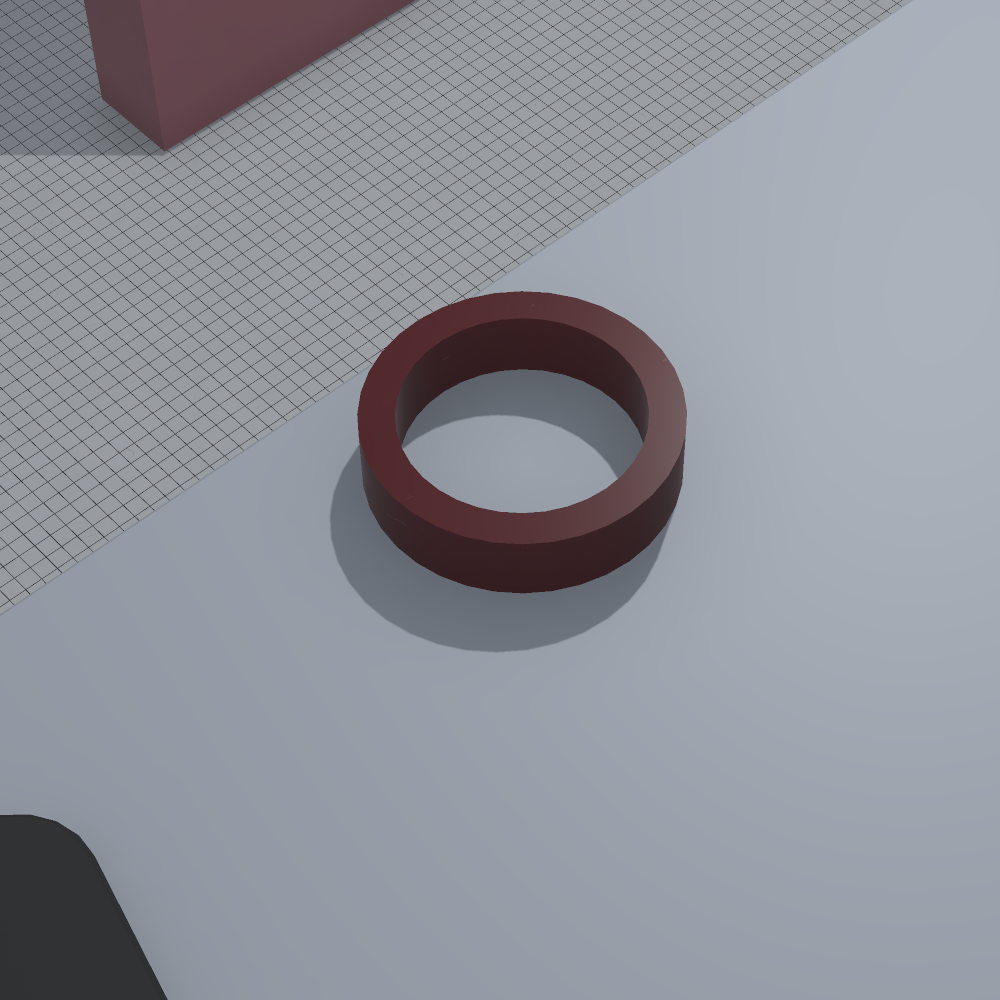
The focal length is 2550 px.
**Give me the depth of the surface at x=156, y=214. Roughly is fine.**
It's 172 cm away.

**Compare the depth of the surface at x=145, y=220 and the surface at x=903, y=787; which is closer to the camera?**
The surface at x=903, y=787 is the nearer one.

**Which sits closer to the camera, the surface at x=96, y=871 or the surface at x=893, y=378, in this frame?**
The nearer one is the surface at x=96, y=871.

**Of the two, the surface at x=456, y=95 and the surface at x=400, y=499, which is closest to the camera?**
The surface at x=400, y=499 is closer to the camera.

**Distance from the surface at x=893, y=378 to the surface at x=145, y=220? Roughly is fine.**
approx 99 cm

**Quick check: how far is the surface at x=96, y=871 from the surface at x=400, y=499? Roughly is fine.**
My estimate is 14 cm.

